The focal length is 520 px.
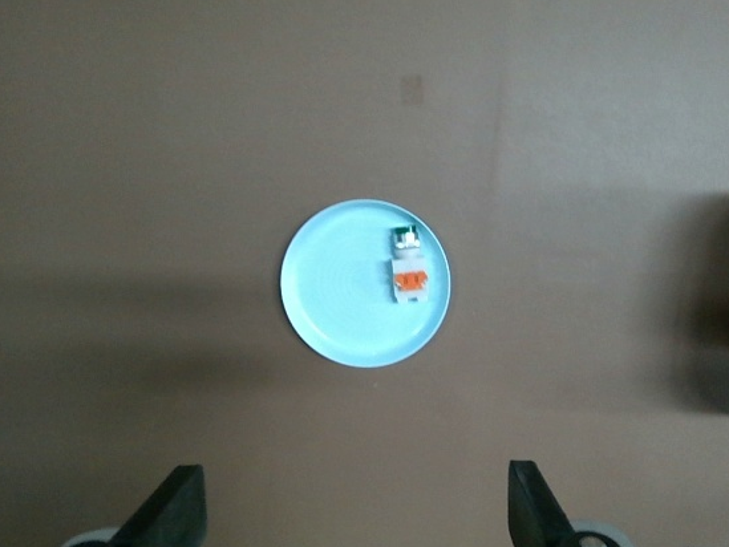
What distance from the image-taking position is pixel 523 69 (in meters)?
0.536

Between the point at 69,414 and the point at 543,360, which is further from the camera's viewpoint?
the point at 69,414

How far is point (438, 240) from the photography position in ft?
1.863

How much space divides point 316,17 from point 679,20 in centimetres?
37.9

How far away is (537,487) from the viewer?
5.05 inches

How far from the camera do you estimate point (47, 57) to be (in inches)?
22.14

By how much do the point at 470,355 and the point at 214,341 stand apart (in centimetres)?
29.4

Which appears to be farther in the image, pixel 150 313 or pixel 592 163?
pixel 150 313

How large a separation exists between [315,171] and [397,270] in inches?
5.50

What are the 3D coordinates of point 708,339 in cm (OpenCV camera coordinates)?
(39.5, 7.5, 56.5)

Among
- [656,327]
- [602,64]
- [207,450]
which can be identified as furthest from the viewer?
[207,450]

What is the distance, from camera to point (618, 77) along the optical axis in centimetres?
53.2

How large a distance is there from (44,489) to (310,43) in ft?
2.001

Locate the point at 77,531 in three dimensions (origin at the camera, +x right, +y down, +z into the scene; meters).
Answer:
(-0.353, 0.318, 0.644)

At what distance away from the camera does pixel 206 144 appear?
566 millimetres

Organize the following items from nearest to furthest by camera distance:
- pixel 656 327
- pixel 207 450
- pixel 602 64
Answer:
1. pixel 602 64
2. pixel 656 327
3. pixel 207 450

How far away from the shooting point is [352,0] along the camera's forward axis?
0.536 meters

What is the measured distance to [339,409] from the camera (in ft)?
1.975

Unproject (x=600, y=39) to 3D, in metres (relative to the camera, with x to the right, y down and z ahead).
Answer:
(0.248, -0.246, 0.528)

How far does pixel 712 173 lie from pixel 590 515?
0.423 meters

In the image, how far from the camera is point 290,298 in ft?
1.889

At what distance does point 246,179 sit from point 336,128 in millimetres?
113
